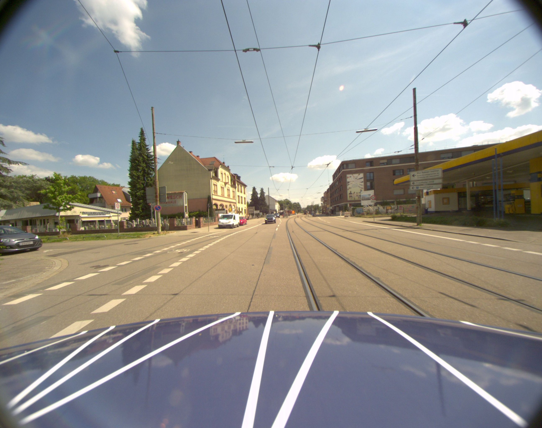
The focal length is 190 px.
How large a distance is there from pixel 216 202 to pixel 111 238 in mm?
23668

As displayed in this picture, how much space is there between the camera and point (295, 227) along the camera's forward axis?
21953 millimetres

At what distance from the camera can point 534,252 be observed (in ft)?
21.8

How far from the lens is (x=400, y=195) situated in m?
56.9

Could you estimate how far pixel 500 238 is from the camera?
9.35 meters

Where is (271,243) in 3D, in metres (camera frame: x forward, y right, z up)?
(10.90, -0.05, -1.56)

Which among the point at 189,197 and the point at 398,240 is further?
the point at 189,197

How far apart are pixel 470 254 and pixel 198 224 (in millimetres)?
27999

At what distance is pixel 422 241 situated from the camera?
9.58m

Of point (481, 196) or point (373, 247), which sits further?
point (481, 196)

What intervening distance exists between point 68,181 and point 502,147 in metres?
36.0

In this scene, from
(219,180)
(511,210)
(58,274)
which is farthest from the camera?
(219,180)

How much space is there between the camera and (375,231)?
14.0 meters

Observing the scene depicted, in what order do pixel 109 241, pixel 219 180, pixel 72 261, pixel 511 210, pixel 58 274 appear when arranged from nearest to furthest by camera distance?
1. pixel 58 274
2. pixel 72 261
3. pixel 109 241
4. pixel 511 210
5. pixel 219 180

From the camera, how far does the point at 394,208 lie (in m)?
37.1

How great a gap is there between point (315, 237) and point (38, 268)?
42.1 ft

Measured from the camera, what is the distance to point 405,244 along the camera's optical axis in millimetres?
8732

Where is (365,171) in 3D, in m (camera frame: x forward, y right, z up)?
(59.28, 29.06, 13.74)

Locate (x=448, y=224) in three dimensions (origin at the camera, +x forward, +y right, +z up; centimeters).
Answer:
(1498, 1391, -66)

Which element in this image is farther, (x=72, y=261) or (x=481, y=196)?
(x=481, y=196)

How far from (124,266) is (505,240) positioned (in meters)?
16.2

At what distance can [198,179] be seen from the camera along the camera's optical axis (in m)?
37.2

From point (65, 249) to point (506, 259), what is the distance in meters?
20.3
